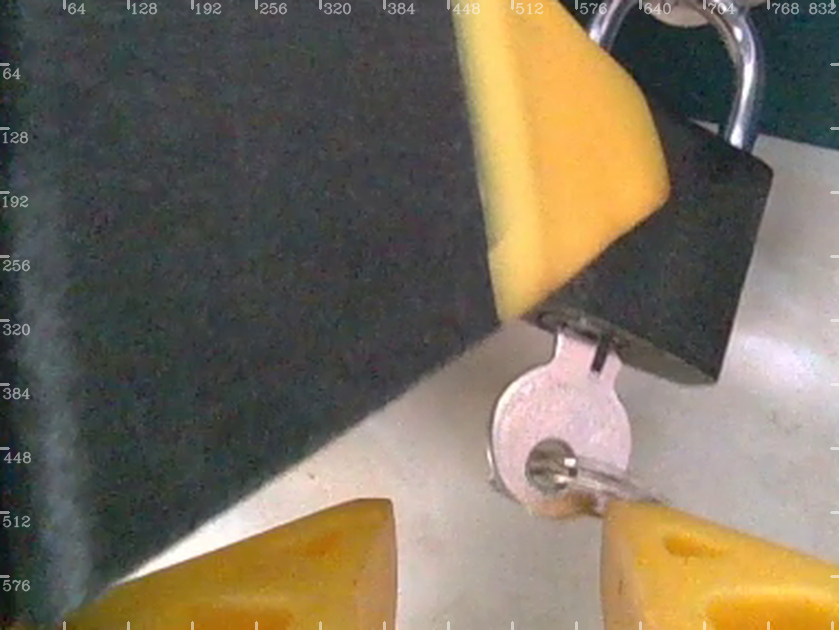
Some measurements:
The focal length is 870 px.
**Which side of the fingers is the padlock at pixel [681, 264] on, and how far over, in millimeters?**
Right by 21mm

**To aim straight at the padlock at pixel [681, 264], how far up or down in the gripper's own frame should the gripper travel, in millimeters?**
Up by 25mm

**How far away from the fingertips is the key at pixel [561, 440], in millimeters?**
13mm

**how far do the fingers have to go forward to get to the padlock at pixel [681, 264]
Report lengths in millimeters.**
17mm

